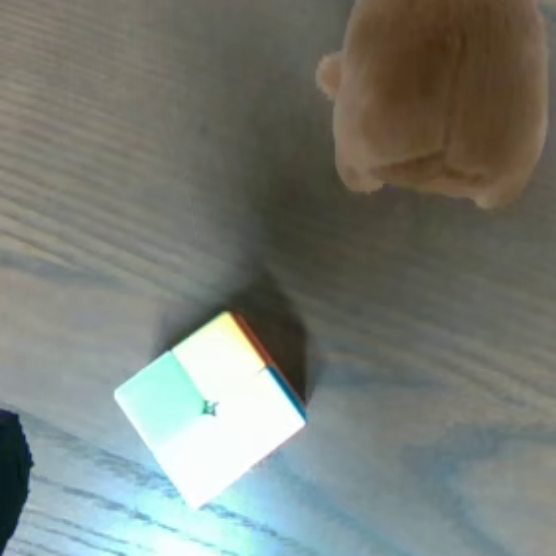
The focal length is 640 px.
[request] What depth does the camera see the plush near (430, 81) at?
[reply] 22 cm
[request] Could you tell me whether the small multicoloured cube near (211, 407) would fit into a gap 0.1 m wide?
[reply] Yes
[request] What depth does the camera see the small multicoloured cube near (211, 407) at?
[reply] 22 cm
